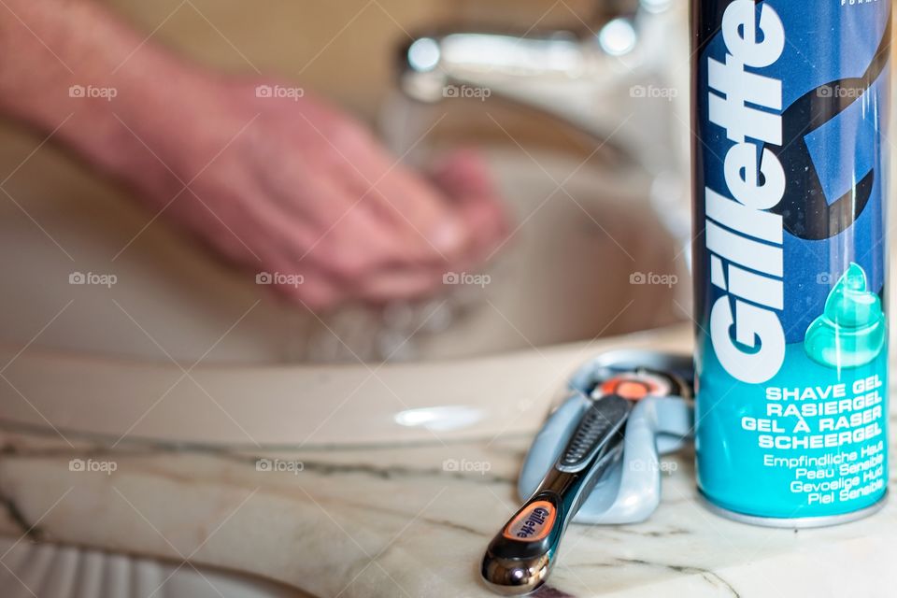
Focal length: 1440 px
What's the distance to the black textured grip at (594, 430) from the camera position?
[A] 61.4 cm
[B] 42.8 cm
B
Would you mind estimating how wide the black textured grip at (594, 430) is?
1.0 cm
